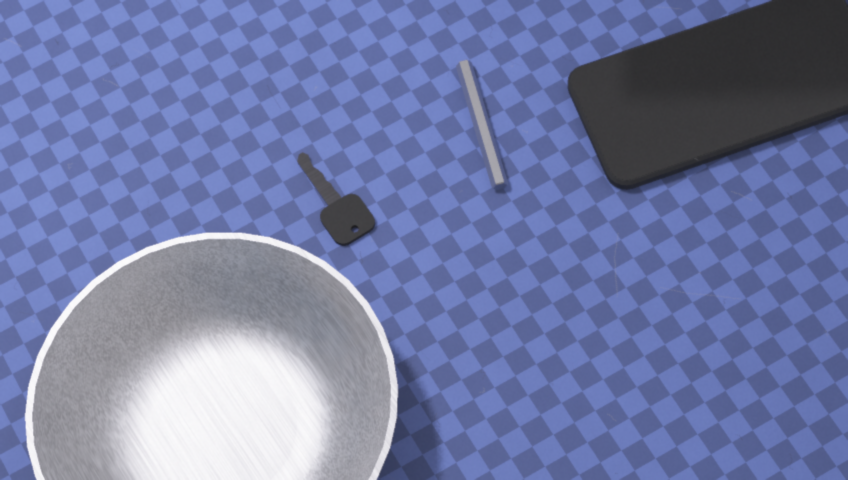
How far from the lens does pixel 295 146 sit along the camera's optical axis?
1.057 meters

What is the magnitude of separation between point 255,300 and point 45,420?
116 millimetres

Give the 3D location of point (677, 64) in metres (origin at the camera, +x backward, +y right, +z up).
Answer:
(-1.055, 0.129, 0.089)

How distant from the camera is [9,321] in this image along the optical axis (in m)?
1.025

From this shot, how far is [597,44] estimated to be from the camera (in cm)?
107.2

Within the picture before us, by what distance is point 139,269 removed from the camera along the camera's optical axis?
0.995 m

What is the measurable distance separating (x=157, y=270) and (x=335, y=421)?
11.4 cm

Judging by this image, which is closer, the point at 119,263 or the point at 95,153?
the point at 119,263

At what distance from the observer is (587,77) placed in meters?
1.055

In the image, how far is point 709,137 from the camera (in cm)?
103.6

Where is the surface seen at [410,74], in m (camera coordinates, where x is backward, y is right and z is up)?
(-1.071, -0.007, 0.086)

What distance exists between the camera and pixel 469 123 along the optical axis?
1.057 meters

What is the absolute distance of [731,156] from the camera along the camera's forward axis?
3.411 feet

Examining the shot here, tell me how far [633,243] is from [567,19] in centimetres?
13.3

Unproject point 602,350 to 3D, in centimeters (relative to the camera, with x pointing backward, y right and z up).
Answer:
(-99.9, 8.6, -5.3)

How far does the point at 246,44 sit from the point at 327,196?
10.2cm

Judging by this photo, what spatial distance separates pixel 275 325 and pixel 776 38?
0.295 metres

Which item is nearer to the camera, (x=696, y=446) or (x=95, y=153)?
(x=696, y=446)

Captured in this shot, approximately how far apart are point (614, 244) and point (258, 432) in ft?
0.650

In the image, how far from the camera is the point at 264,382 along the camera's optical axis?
0.998 m

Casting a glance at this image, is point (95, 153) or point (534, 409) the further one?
point (95, 153)
